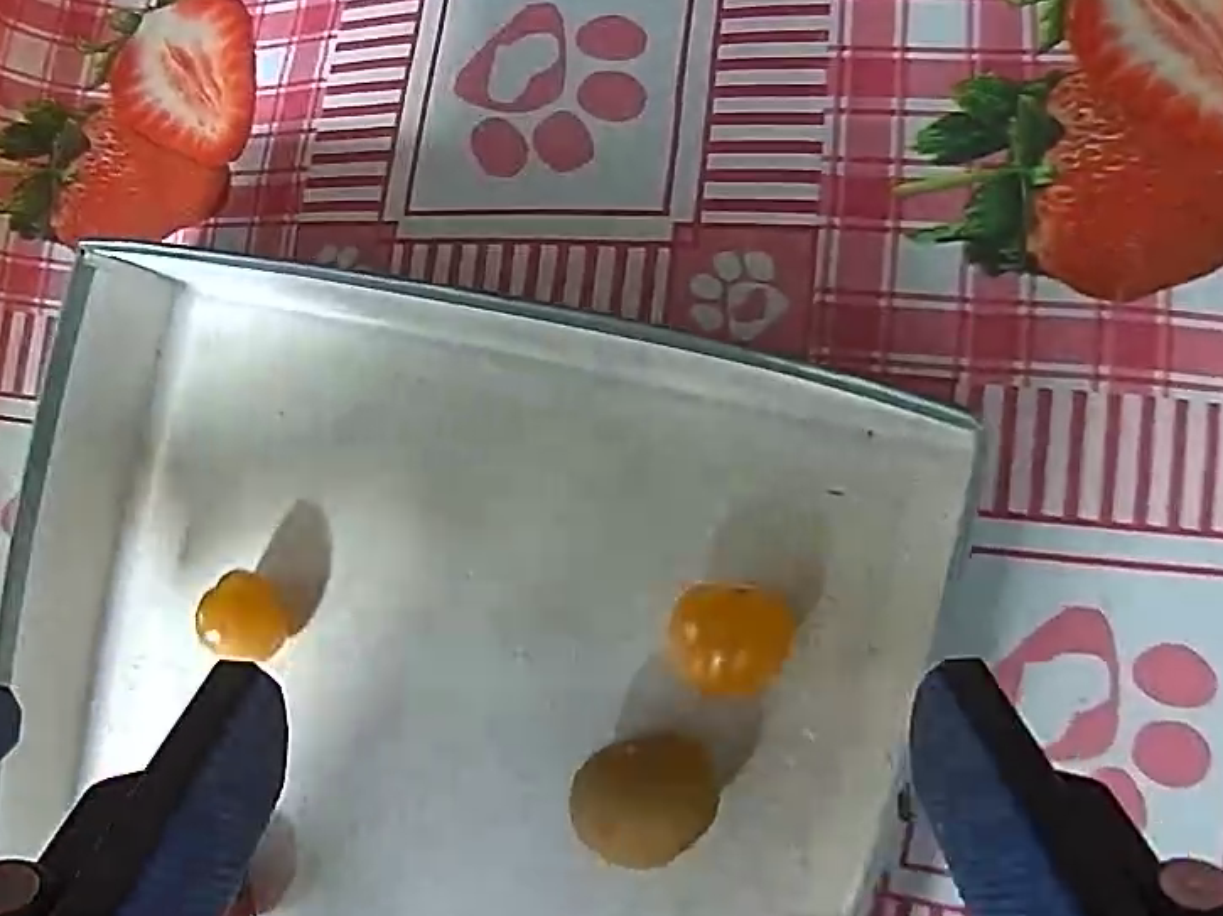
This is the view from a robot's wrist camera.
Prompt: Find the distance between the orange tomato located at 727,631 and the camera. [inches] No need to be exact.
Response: 7

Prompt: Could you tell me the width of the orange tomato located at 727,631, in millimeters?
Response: 23

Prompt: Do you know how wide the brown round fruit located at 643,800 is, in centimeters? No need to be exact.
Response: 3

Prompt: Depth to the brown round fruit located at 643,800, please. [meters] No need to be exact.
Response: 0.17

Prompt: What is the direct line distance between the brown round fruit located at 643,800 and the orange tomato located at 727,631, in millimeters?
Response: 34

